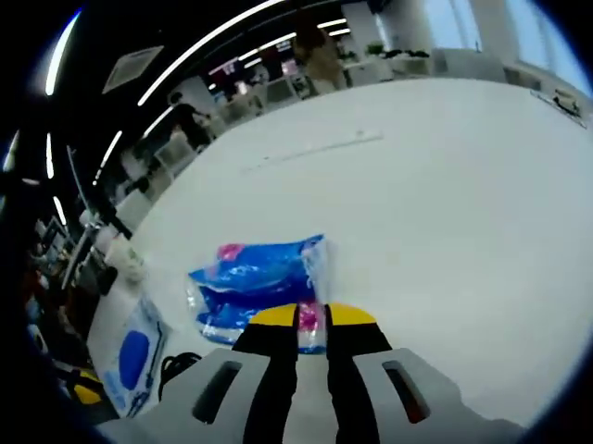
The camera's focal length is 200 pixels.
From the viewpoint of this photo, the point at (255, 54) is 232 cm away.
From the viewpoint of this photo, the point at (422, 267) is 13 cm away.
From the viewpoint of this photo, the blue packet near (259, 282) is 15 cm away.
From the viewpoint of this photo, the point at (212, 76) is 253 cm away.
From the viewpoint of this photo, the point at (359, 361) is 5 cm away.
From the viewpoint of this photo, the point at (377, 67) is 209 cm away.
